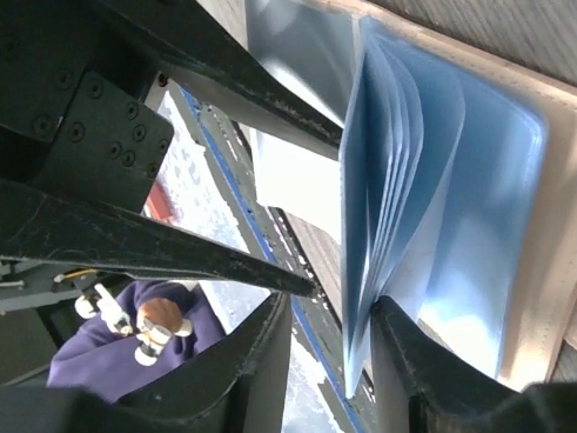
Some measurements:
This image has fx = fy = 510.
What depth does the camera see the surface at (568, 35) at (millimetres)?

Approx. 92 mm.

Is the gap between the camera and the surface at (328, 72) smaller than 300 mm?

Yep.

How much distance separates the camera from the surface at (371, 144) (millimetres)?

Approx. 125 mm.

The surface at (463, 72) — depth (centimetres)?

Approx. 11.4 cm.

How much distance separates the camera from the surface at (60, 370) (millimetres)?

Approx. 1190 mm.

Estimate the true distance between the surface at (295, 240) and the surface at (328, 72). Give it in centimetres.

Approx. 14.4 cm.

